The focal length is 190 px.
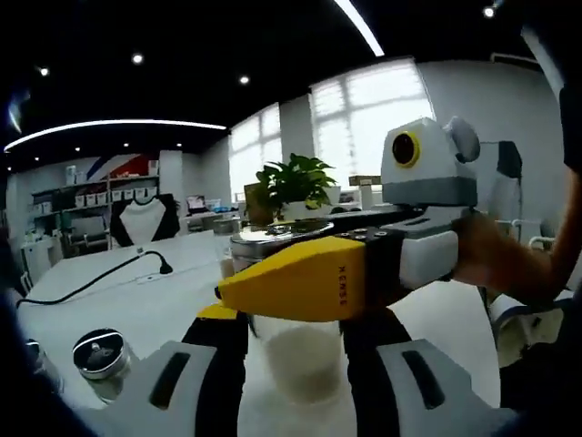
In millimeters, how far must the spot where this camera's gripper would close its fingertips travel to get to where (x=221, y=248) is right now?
227

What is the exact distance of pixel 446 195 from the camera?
92 mm

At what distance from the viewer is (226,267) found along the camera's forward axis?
1.036 ft

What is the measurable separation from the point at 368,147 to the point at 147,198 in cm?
235.6

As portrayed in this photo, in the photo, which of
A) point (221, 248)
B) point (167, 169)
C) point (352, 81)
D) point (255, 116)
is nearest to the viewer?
point (221, 248)

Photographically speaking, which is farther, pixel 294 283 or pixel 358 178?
pixel 358 178

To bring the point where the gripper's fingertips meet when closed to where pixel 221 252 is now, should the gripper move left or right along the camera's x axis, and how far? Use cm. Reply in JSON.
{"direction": "left", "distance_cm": 13.0}

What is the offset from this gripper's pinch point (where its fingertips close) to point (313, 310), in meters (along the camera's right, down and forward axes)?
(0.008, -0.022, -0.071)

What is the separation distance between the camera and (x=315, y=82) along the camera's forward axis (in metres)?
2.437

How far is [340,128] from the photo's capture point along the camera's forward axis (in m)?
2.391

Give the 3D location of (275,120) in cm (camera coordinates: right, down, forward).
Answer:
(-39.6, -172.6, 312.2)

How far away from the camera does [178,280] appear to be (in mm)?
337

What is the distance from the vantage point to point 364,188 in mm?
998

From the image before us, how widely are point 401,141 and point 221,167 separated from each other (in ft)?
15.694

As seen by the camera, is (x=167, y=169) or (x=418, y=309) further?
(x=167, y=169)

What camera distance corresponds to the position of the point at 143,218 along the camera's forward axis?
0.837 metres

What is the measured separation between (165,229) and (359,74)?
9.391 feet

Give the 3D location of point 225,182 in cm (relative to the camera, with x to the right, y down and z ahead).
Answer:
(-168.5, -80.9, 426.9)

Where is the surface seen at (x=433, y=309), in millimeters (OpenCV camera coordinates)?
(173, 118, 175)

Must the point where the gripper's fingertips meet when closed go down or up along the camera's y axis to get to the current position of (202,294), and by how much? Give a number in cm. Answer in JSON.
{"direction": "down", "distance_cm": 8.6}

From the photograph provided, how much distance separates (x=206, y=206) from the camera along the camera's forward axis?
3.191m

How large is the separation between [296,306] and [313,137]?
284.2 centimetres

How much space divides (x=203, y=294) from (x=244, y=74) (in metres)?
3.263

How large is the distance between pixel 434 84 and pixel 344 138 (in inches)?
59.09

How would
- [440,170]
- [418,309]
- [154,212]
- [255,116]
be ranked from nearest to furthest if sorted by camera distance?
[440,170] < [418,309] < [154,212] < [255,116]

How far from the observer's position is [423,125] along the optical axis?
0.316 feet

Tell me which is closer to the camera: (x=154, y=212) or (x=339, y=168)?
(x=154, y=212)
